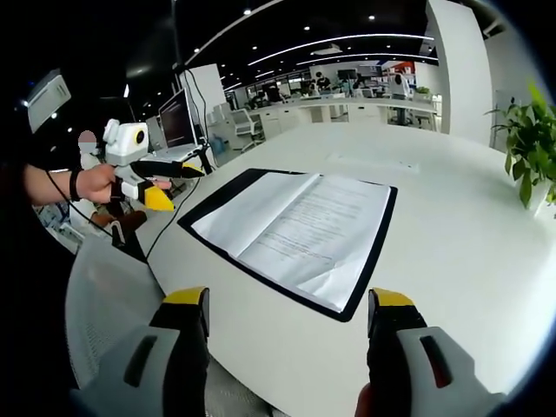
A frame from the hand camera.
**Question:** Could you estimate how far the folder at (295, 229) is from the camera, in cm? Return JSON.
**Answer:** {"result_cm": 31.6}

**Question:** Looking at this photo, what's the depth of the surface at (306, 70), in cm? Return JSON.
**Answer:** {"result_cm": 438.6}

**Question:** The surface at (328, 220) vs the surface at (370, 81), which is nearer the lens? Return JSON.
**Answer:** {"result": "surface at (328, 220)"}

